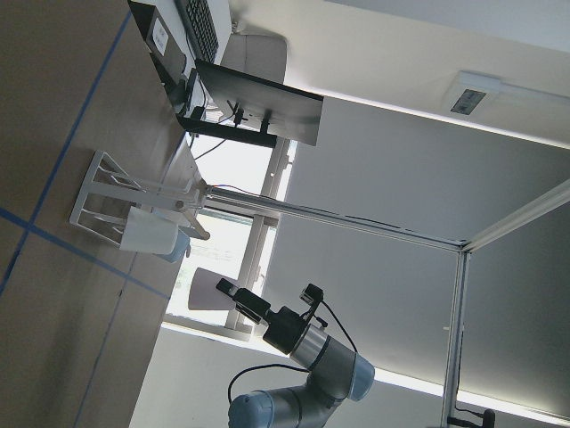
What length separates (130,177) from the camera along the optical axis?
83.5 cm

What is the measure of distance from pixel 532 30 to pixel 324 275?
1744mm

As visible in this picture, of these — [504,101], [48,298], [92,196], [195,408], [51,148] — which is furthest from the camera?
[504,101]

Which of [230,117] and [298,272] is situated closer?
[230,117]

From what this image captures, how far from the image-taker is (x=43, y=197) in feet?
1.938

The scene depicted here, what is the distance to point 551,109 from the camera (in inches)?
99.97

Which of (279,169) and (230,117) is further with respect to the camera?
(279,169)

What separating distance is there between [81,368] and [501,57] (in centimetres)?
243.2

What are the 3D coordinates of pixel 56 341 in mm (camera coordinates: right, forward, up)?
(-394, 711, -214)

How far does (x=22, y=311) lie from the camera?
0.600 meters

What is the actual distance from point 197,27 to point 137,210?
796 millimetres

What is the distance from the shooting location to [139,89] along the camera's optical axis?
0.806 meters

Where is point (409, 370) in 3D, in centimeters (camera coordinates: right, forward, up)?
(73.7, 246.4, -91.6)

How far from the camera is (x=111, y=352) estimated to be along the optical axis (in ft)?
3.137

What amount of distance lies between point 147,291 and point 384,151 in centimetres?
217.4

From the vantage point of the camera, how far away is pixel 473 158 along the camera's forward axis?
9.419 ft

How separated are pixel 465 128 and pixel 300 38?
52.94 inches

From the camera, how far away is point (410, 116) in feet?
9.700

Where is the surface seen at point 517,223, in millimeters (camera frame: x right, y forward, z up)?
(604, 1079, -18)

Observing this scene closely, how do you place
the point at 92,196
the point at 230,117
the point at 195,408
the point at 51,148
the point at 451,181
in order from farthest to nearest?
1. the point at 451,181
2. the point at 195,408
3. the point at 230,117
4. the point at 92,196
5. the point at 51,148

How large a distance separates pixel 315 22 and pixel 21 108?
209.2 centimetres

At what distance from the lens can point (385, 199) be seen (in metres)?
2.800

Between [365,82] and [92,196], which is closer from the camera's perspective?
[92,196]
